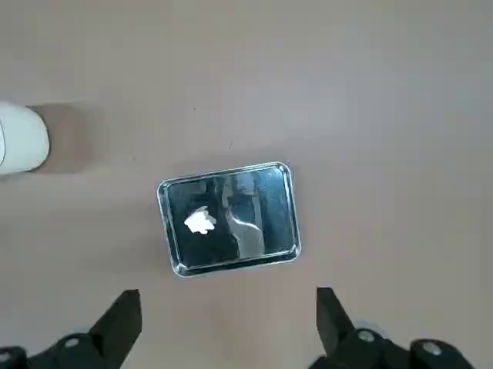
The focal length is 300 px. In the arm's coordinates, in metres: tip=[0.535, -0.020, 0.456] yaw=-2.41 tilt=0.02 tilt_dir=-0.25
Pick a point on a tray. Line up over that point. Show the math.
Tray: at (229, 217)
Going straight down, the gripper lands at: (246, 191)
Offset right in the picture ≈ -0.034 m
Offset up in the picture ≈ -0.056 m
Picture right, in the arm's axes = (cos(yaw), sin(yaw)) = (cos(-2.41), sin(-2.41)) = (-0.744, -0.668)
Picture up, in the arm's axes = (-sin(yaw), cos(yaw)) = (0.668, -0.744)
Move = offset right * picture right + offset up * picture up = -0.034 * (-0.744, -0.668) + (-0.056) * (0.668, -0.744) = (-0.012, 0.064) m
New position = tip + move = (0.535, -0.020) + (-0.012, 0.064) = (0.523, 0.044) m
Length of the move = sqrt((-0.012)^2 + 0.064^2) = 0.065 m
Lined up before moving (within 0.02 m)? 0.065 >= 0.02, so no
